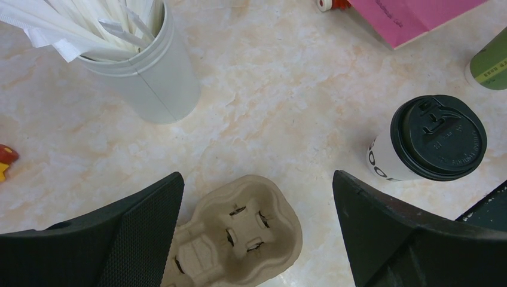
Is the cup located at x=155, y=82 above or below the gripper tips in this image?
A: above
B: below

A

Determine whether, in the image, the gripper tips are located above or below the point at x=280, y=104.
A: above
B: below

B

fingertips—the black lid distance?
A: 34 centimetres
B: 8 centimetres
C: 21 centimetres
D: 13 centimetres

C

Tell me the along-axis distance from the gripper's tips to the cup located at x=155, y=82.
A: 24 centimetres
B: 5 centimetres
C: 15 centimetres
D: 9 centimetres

C

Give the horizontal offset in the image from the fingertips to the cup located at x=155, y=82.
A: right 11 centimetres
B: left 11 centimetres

B

